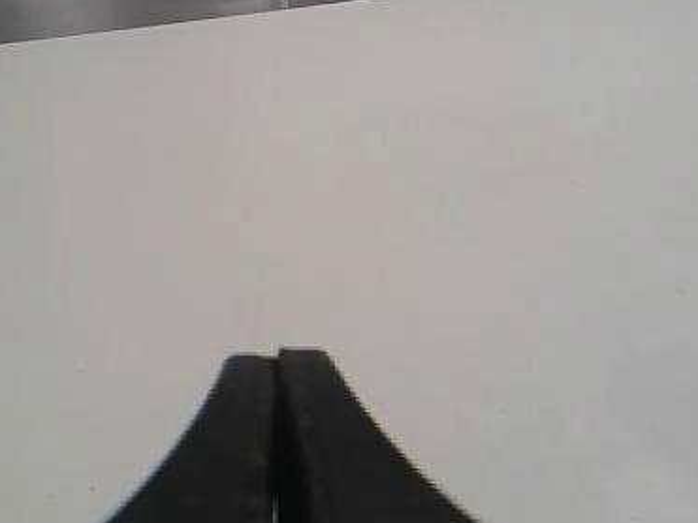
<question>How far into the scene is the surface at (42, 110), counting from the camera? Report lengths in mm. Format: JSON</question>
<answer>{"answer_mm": 547}</answer>
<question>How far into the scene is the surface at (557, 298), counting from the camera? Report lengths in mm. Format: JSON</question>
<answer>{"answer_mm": 412}</answer>
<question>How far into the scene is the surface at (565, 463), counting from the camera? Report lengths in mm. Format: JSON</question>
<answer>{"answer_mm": 347}</answer>
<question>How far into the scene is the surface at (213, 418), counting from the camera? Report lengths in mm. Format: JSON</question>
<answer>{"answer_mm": 96}</answer>
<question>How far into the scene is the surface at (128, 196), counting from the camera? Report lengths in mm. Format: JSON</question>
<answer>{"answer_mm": 483}</answer>
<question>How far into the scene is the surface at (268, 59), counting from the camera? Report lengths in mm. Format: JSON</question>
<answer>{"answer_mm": 578}</answer>
